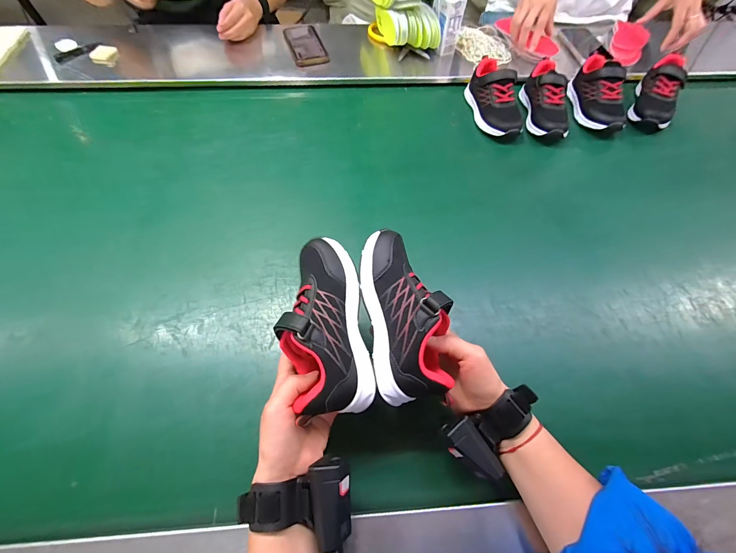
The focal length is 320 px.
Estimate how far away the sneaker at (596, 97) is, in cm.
66.9
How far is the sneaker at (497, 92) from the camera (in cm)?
65.9
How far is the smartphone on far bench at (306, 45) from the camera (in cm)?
75.3
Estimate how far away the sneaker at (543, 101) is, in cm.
65.8
